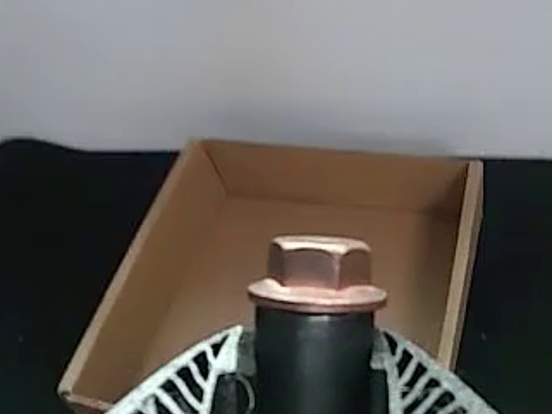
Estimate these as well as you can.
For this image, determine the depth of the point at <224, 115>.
45.0 centimeters
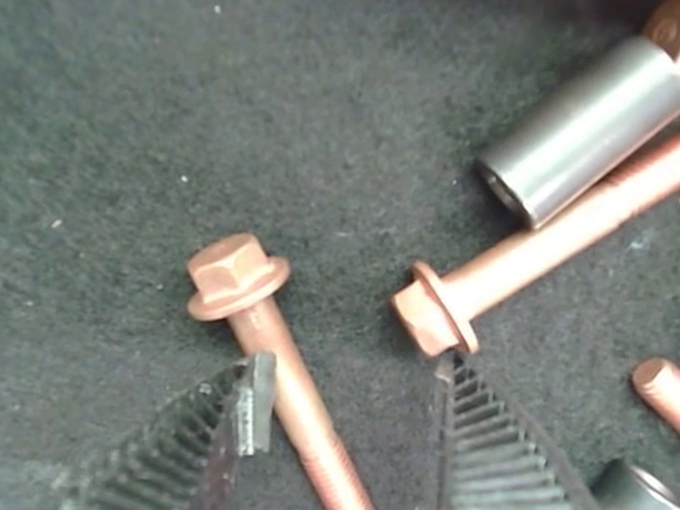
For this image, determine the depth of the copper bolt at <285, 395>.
12.3 centimeters
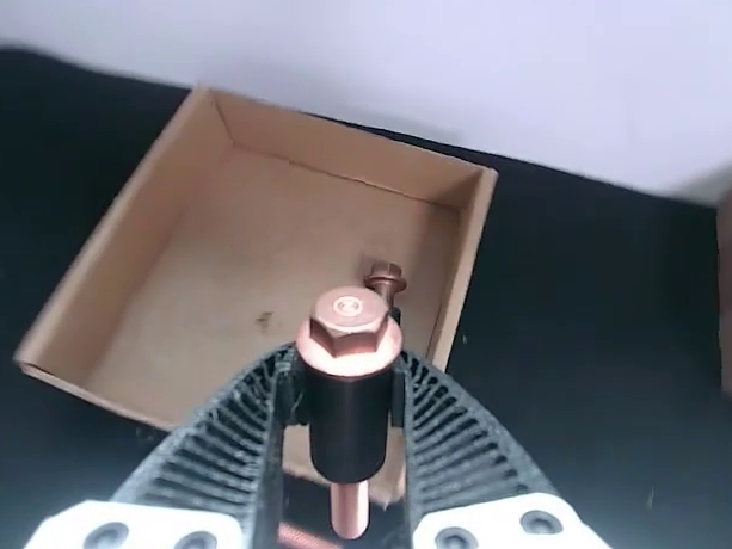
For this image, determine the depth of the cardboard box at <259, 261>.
26.7 centimeters
